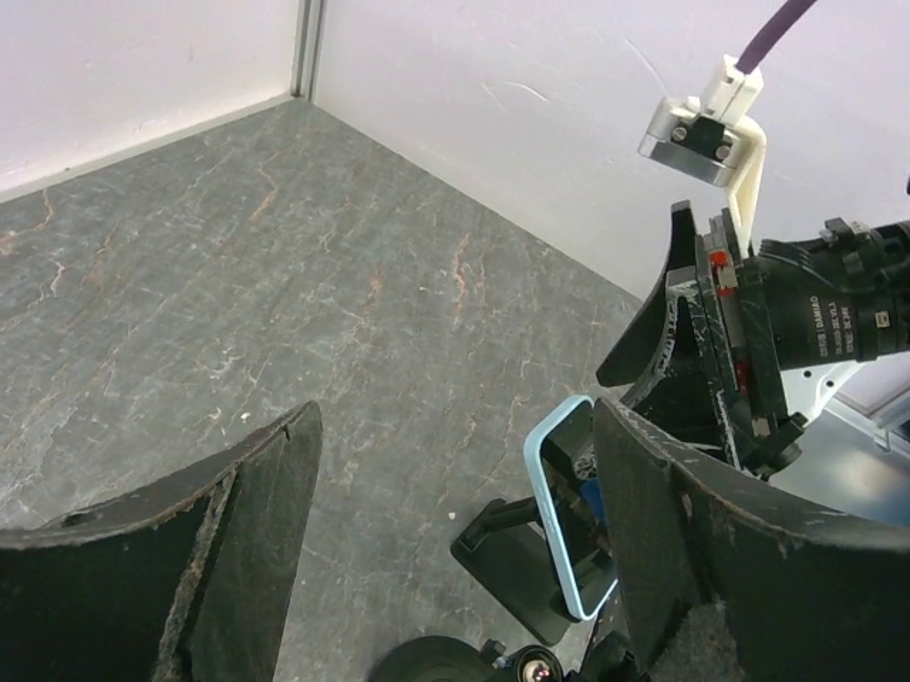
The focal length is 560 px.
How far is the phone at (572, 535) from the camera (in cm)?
39.6
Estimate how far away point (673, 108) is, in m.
0.226
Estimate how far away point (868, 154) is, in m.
0.632
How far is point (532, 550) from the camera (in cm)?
48.8
